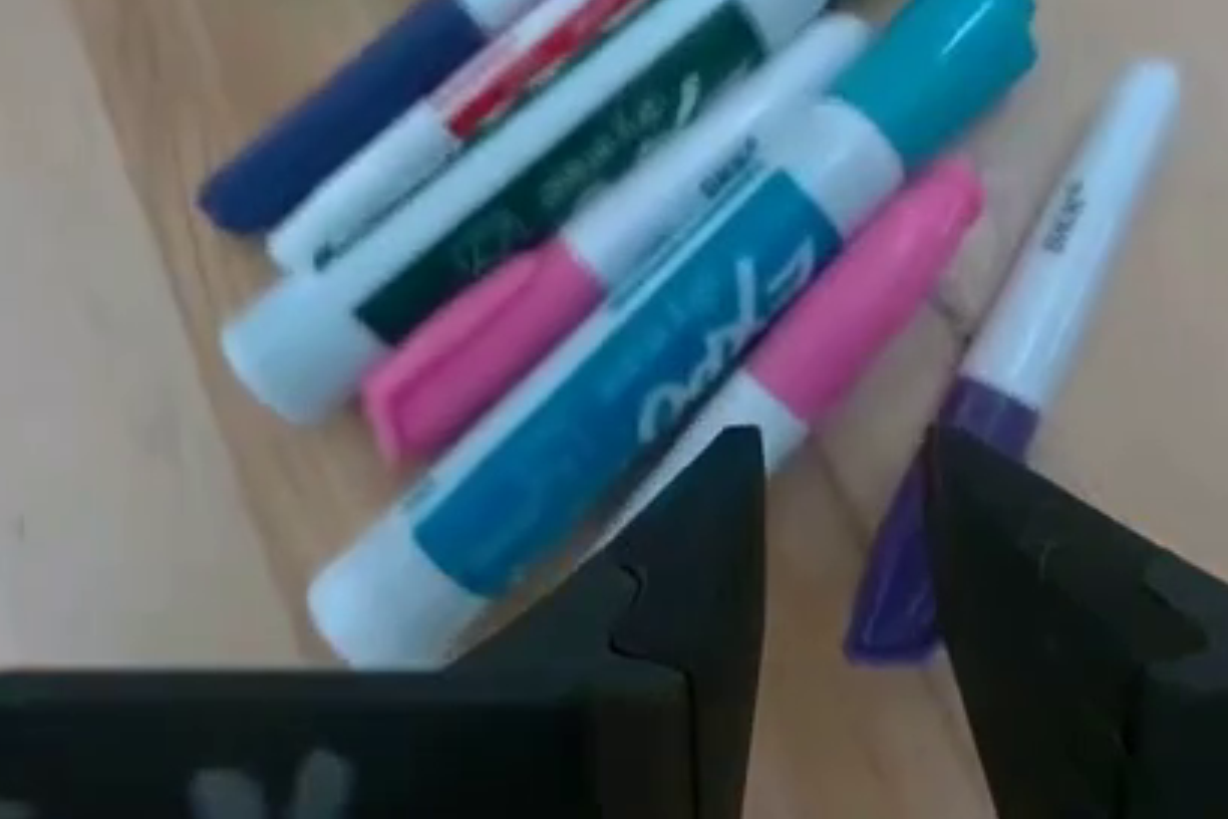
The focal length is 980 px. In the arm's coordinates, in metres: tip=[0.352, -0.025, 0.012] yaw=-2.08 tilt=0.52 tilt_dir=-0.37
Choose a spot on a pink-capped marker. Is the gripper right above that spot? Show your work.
Pink-capped marker: pixel (841, 332)
Going straight down, the gripper lands at: (842, 454)
Gap right in the picture: about 0.001 m
Gap up in the picture: about 0.015 m
Picture right, in the arm's axes = (cos(yaw), sin(yaw)) = (cos(-2.08), sin(-2.08)) = (-0.487, -0.873)
Picture up, in the arm's axes = (-sin(yaw), cos(yaw)) = (0.873, -0.487)
Move = gap right * picture right + gap up * picture up = 0.001 * (-0.487, -0.873) + 0.015 * (0.873, -0.487) = (0.013, -0.008) m
Goal = tip + move = (0.352, -0.025) + (0.013, -0.008) = (0.365, -0.033) m
Distance to move = sqrt(0.013^2 + (-0.008)^2) = 0.015 m
Lined up (within 0.02 m)? 0.015 < 0.02, so yes
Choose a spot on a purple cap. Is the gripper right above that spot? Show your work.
Purple cap: pixel (994, 414)
Going straight down, the gripper lands at: (842, 454)
Gap right in the picture: about 0.019 m
Gap up in the picture: about 0.005 m
Picture right, in the arm's axes = (cos(yaw), sin(yaw)) = (cos(-2.08), sin(-2.08)) = (-0.487, -0.873)
Picture up, in the arm's axes = (-sin(yaw), cos(yaw)) = (0.873, -0.487)
Move = gap right * picture right + gap up * picture up = 0.019 * (-0.487, -0.873) + 0.005 * (0.873, -0.487) = (-0.005, -0.019) m
Goal = tip + move = (0.352, -0.025) + (-0.005, -0.019) = (0.347, -0.044) m
Distance to move = sqrt((-0.005)^2 + (-0.019)^2) = 0.01965 m
Lined up (within 0.02 m)? 0.01965 < 0.02, so yes
